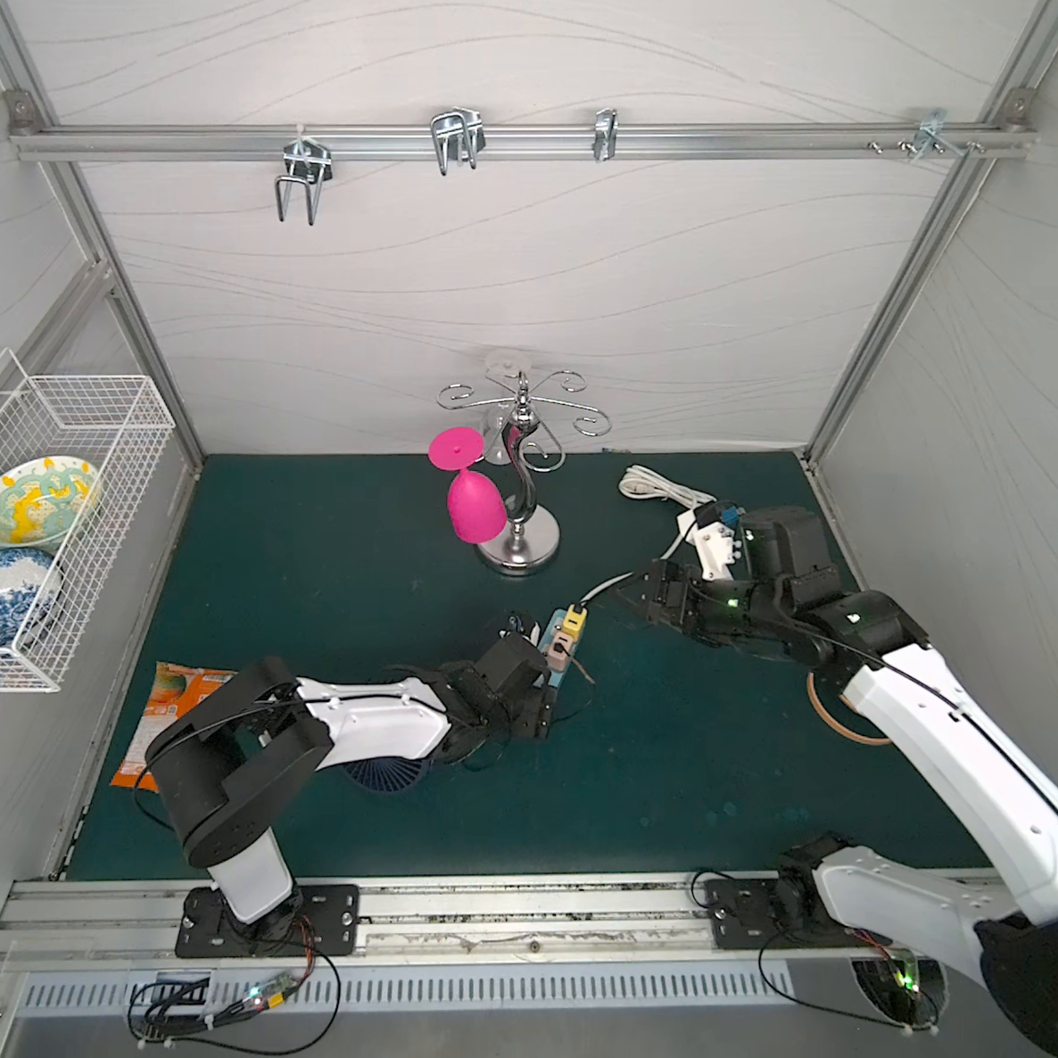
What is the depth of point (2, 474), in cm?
70.3
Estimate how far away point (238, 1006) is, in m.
0.69
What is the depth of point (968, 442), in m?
0.89
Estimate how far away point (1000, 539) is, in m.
0.83
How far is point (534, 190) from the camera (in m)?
0.90
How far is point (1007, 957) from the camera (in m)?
0.43
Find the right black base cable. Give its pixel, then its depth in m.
(772, 972), 0.722 m
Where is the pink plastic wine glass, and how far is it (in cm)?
(475, 508), 93.3 cm
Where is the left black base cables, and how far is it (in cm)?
(149, 1025), 67.8 cm
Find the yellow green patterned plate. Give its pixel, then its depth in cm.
(29, 502), 71.2 cm
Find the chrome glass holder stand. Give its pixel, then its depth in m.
(521, 440), 0.935 m
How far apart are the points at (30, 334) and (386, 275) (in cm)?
47.4
